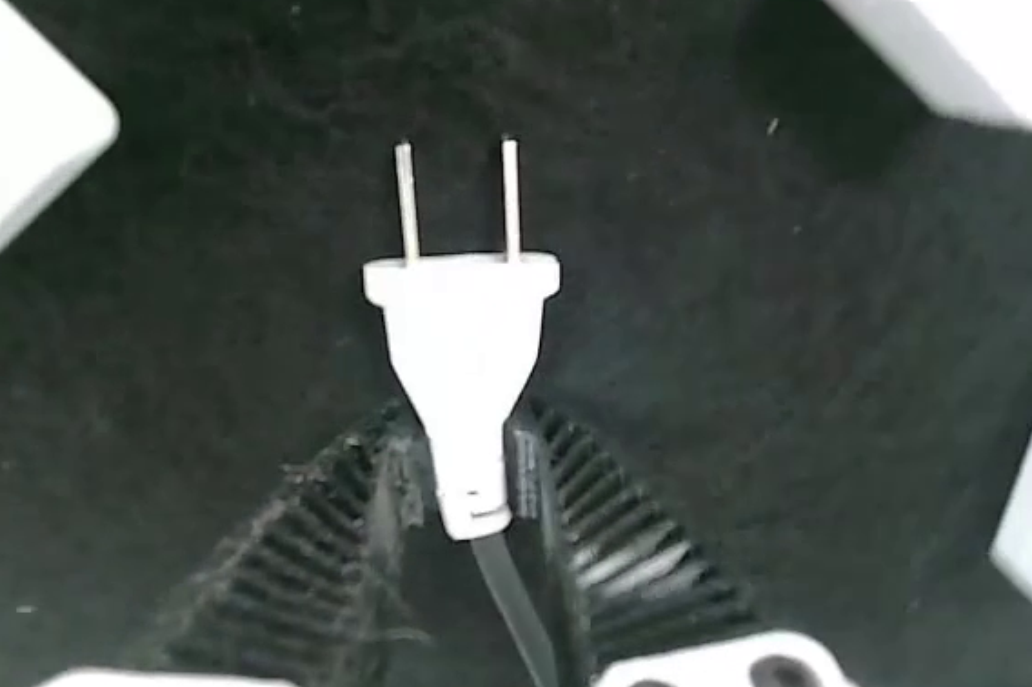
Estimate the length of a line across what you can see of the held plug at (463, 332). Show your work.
True span ≈ 2.1 cm
Opposite edges: (391, 357), (542, 306)
Apparent span = sqrt((542 - 391)^2 + (357 - 306)^2) = 159 px
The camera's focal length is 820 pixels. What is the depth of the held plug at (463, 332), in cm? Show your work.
Depth = focal length * true span / apparent span = 820 * 2.1 / 159 = 10.8 cm
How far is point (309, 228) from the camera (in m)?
0.107
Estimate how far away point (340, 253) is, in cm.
10.8
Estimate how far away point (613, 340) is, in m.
0.117
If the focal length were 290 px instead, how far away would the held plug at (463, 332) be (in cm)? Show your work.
Depth = focal length * true span / apparent span = 290 * 2.1 / 159 = 3.8 cm
